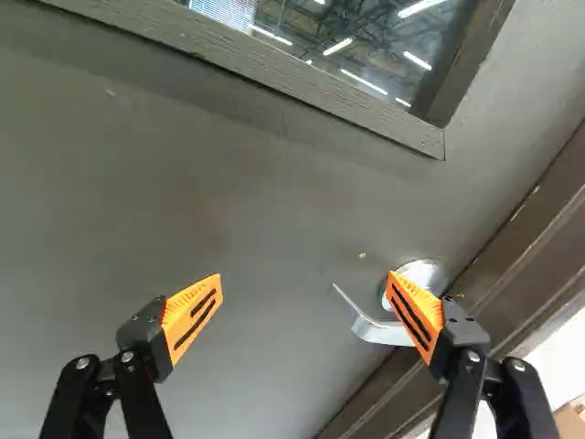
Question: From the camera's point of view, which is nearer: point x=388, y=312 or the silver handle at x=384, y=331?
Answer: Looks like the silver handle at x=384, y=331.

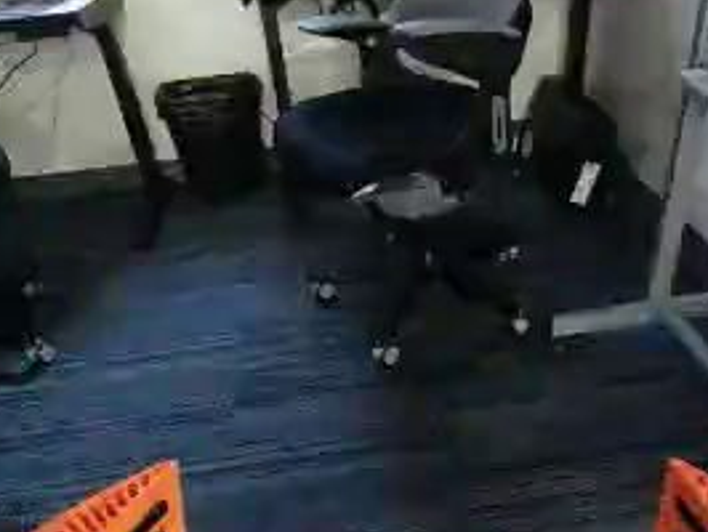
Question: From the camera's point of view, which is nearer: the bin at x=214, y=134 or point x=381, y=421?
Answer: Looks like point x=381, y=421.

